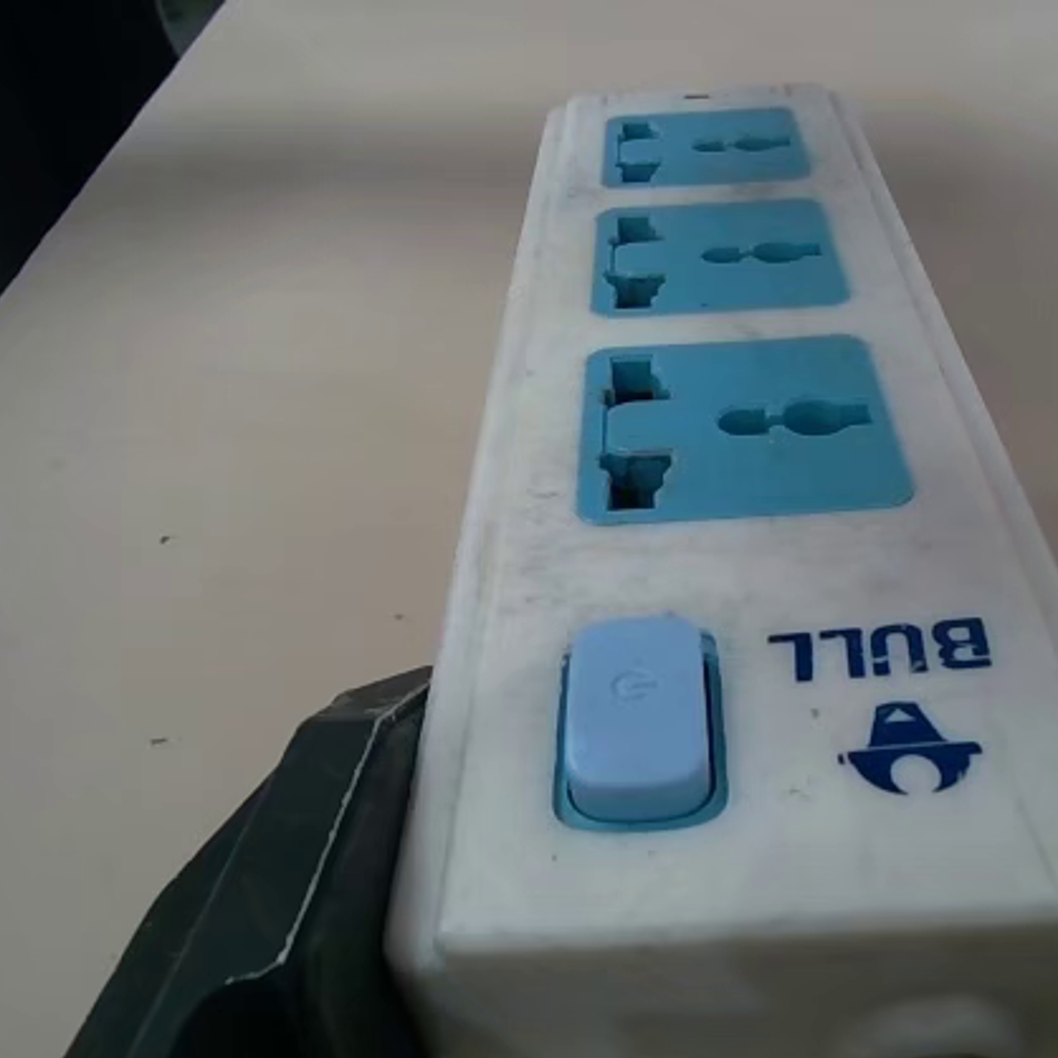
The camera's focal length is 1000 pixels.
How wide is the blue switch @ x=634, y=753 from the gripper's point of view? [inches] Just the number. 0.4
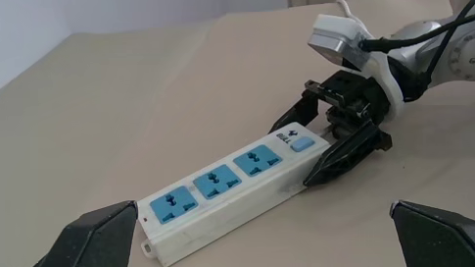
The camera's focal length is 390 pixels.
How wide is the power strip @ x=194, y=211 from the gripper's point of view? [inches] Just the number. 2.3
